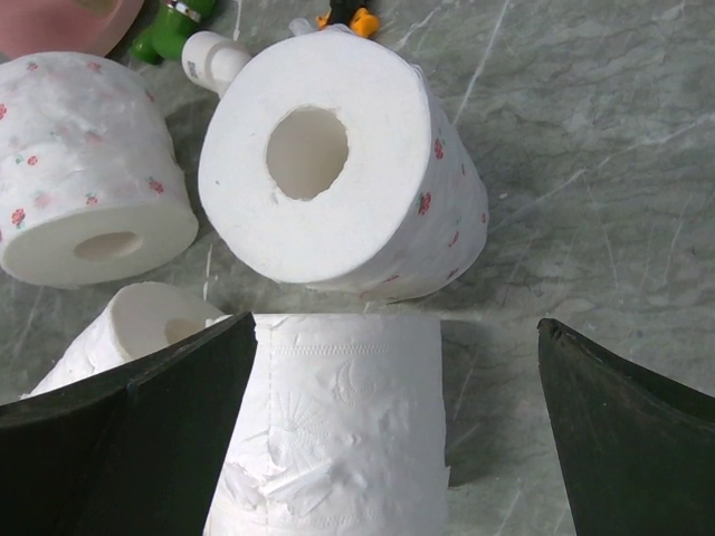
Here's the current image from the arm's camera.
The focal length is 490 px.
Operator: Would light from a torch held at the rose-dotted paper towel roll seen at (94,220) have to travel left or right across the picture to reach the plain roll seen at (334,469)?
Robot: right
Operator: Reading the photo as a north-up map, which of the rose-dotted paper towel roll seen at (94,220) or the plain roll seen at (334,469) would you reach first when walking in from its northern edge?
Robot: the rose-dotted paper towel roll
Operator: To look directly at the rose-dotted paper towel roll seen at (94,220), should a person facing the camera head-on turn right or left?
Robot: right
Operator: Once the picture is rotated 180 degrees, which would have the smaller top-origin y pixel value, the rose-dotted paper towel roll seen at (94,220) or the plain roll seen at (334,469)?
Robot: the plain roll
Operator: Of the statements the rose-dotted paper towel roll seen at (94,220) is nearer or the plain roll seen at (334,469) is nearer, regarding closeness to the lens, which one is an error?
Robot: the rose-dotted paper towel roll is nearer
